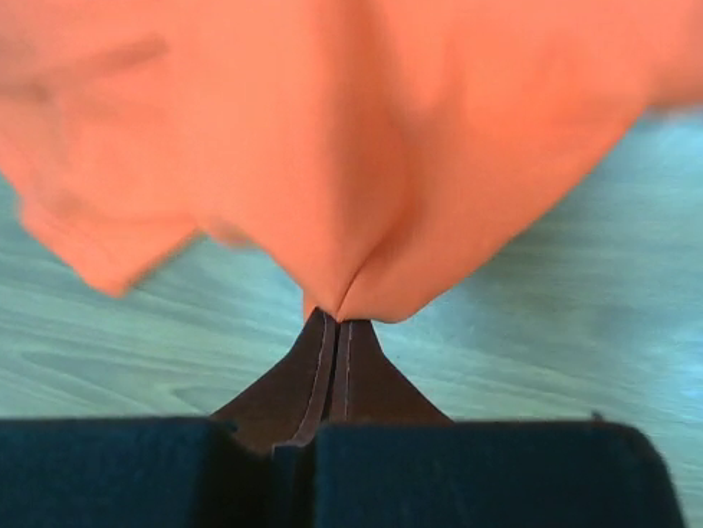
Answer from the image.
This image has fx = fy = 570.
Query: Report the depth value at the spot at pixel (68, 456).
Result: Estimated at 3.3 centimeters.
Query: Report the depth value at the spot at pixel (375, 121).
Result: Estimated at 19.5 centimeters.
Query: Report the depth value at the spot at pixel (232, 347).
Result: Estimated at 25.5 centimeters.
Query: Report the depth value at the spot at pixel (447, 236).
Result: Estimated at 18.8 centimeters.
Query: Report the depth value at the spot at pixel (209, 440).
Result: Estimated at 3.8 centimeters.
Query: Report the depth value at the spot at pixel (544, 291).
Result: Estimated at 20.1 centimeters.
